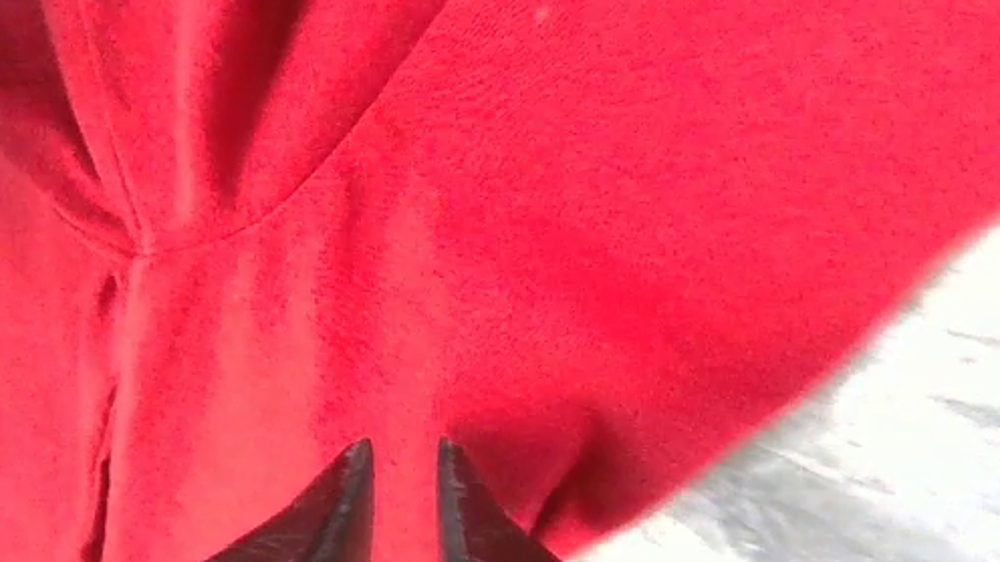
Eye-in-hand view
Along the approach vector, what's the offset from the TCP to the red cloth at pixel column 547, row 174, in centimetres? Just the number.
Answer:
2.9
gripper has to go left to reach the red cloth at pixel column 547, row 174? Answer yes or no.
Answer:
no
